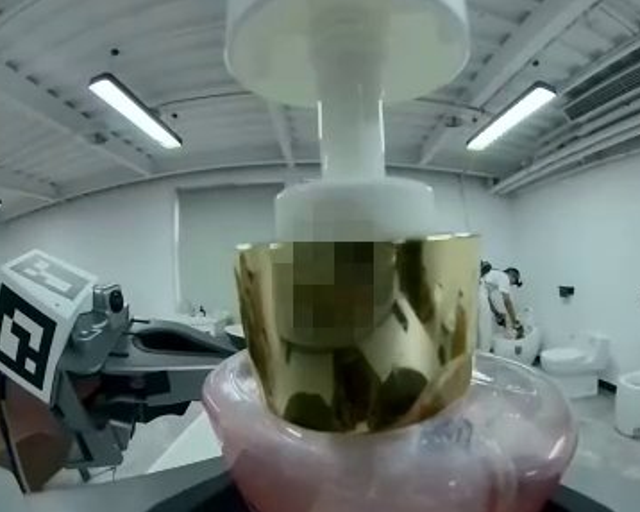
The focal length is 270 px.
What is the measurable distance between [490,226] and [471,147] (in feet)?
4.864

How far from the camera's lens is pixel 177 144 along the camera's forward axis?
2.443 meters

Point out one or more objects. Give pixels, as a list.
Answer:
- pink pump bottle (383, 484)

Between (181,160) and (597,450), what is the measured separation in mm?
4975

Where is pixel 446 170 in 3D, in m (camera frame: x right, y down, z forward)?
(1.691, -1.256, 3.507)

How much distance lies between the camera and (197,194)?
363.9 centimetres

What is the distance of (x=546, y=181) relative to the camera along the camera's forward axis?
2.689m

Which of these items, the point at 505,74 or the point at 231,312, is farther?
the point at 231,312

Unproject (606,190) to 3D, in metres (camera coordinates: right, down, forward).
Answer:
(2.747, -0.849, 1.769)

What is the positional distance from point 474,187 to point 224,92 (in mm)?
3233

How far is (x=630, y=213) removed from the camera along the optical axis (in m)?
1.494

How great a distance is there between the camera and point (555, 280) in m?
2.486

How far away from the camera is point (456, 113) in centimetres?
236.9

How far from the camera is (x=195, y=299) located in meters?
3.522

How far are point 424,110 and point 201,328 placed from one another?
10.593ft

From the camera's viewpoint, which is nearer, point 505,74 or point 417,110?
point 505,74

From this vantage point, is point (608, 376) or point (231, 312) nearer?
point (608, 376)

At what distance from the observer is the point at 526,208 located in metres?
3.084
